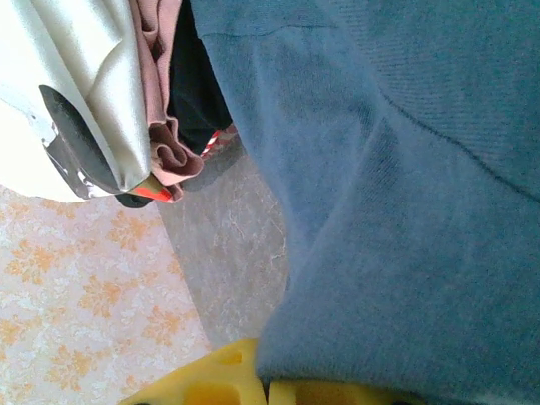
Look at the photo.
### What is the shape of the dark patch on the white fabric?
The dark patch has an elongated, rounded shape.

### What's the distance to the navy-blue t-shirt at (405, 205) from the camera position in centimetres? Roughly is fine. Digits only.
9

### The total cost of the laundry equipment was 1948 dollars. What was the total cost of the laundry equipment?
1948 dollars

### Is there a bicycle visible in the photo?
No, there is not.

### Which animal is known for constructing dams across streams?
The beaver

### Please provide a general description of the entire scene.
A large blue garment fills much of the view, with yellow gripper parts visible at the lower edge. To the left are white, pink and black fabrics beside one another. Beneath them are a grey surface and a pale surface with an orange floral pattern.

